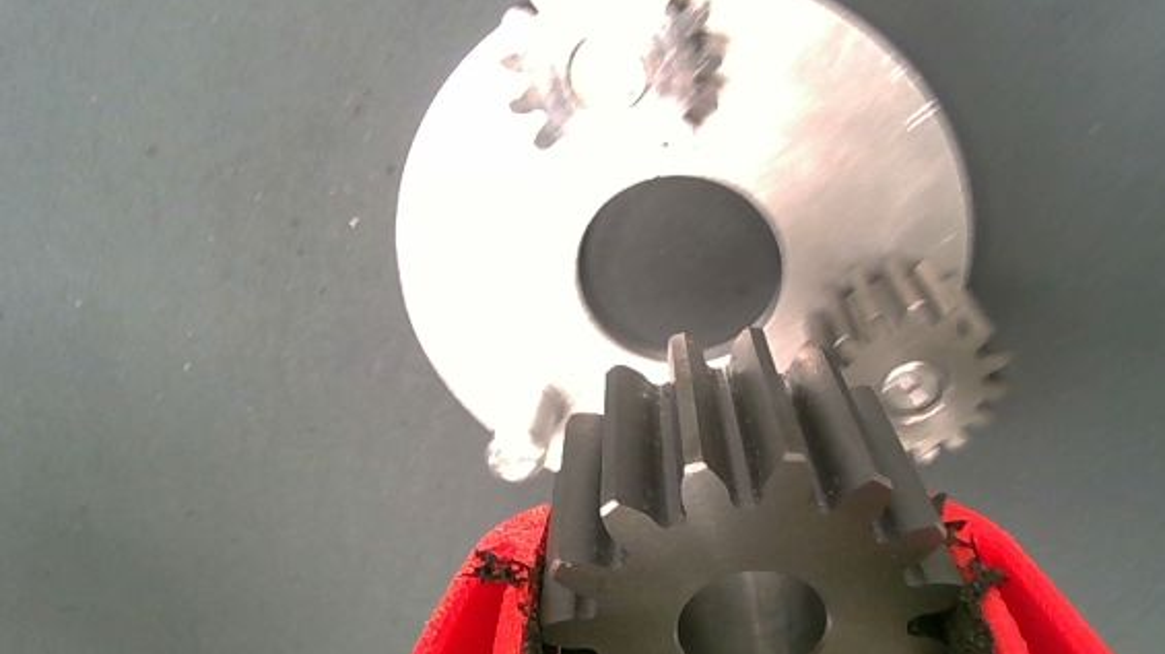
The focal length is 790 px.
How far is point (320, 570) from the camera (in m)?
0.25
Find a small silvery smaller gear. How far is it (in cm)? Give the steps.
Pixel: (904, 333)
Edge pixels: (856, 275), (984, 424)
Size in pixels = √((984 - 856)² + (424 - 275)²) = 196 px
True size ≈ 4.3 cm
Depth = focal length · true size / size in pixels = 790 · 4.3 / 196 = 17.3 cm
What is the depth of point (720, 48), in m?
0.17
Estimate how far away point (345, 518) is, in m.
0.24
